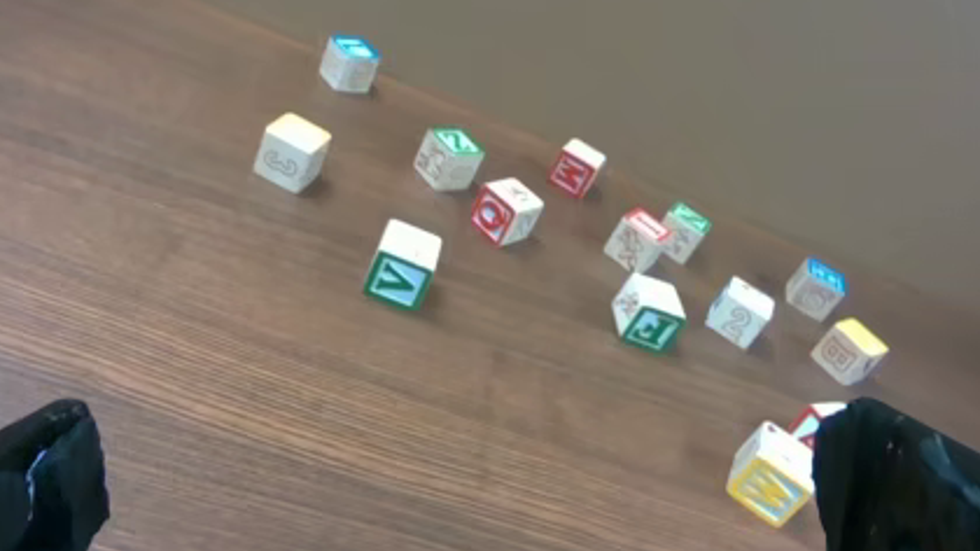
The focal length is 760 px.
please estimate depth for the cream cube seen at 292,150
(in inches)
16.7

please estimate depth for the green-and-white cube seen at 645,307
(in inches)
17.1

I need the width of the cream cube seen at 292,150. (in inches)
1.4

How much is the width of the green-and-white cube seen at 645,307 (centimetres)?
4.1

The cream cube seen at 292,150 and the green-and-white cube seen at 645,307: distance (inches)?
8.6

